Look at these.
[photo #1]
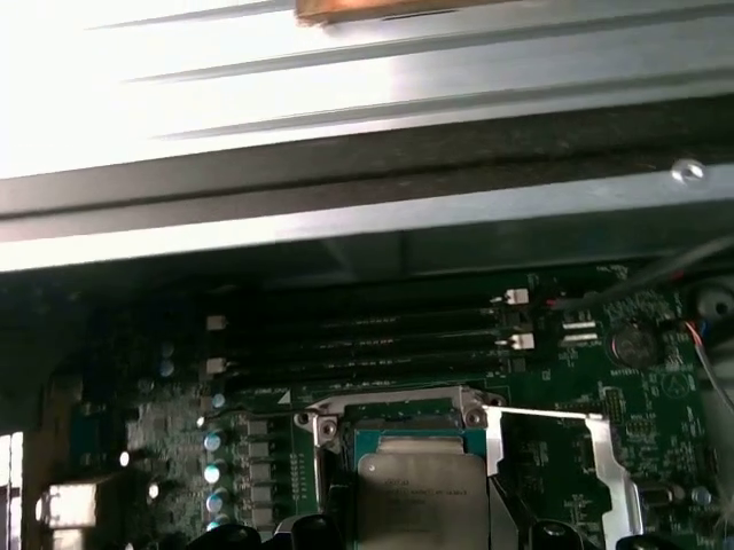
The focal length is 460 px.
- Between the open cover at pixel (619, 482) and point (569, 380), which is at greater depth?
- Point (569, 380).
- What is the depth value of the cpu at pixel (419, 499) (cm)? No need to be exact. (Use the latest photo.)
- 14 centimetres.
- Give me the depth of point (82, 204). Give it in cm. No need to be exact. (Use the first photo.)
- 8 centimetres.
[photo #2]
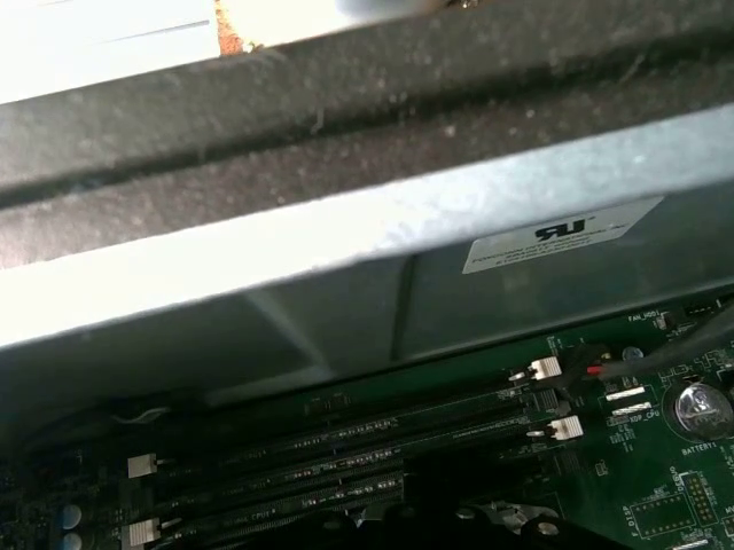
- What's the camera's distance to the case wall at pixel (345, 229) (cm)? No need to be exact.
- 3 centimetres.
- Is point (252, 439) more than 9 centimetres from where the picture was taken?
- Yes.
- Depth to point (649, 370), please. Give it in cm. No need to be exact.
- 17 centimetres.
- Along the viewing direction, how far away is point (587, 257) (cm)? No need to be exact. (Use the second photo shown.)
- 9 centimetres.
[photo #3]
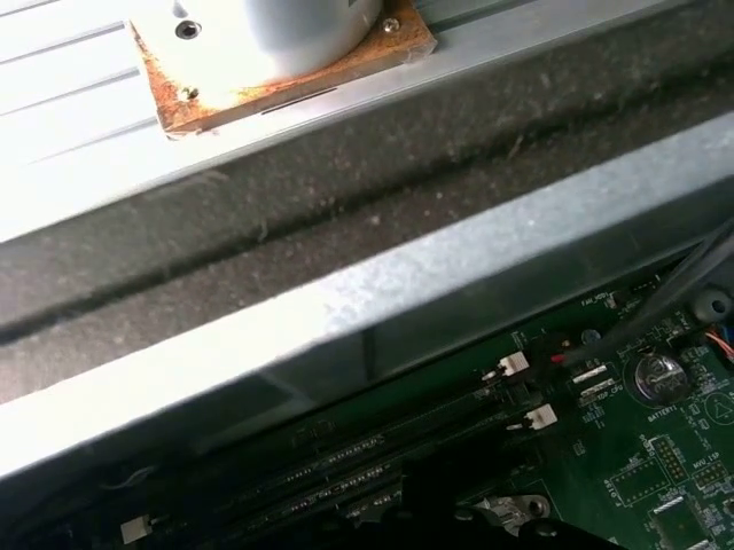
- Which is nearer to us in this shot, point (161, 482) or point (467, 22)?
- Point (161, 482).
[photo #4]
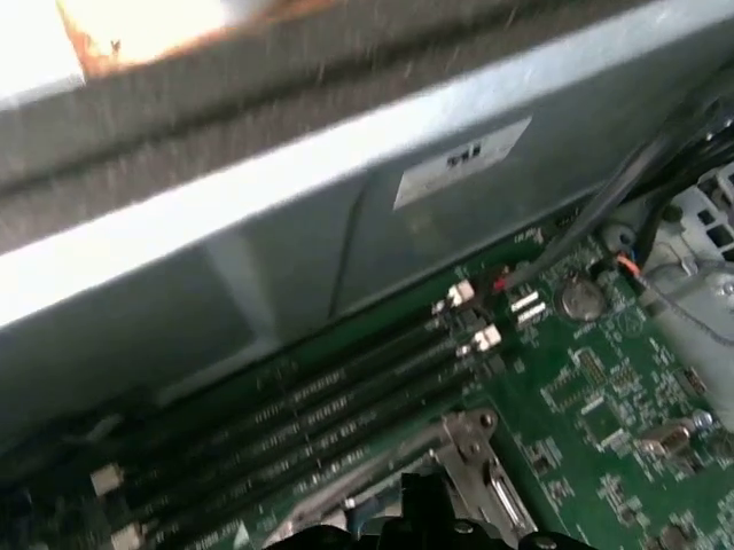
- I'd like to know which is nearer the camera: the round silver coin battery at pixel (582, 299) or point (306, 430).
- Point (306, 430).
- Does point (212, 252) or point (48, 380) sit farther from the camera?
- Point (48, 380).
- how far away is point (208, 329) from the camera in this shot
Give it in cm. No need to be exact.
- 13 centimetres.
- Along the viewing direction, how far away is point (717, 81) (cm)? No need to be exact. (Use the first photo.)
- 25 centimetres.
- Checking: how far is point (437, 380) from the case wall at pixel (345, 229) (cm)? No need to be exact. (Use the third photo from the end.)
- 14 centimetres.
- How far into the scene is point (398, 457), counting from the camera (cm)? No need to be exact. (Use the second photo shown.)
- 16 centimetres.
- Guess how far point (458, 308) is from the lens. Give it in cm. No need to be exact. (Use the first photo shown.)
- 22 centimetres.
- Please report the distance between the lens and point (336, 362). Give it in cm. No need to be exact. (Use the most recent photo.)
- 18 centimetres.
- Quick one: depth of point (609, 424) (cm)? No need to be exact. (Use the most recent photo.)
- 19 centimetres.
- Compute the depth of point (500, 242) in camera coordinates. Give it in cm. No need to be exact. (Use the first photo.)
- 17 centimetres.
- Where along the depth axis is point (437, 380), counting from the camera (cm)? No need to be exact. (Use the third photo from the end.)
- 16 centimetres.
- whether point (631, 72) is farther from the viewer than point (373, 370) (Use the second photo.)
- No.
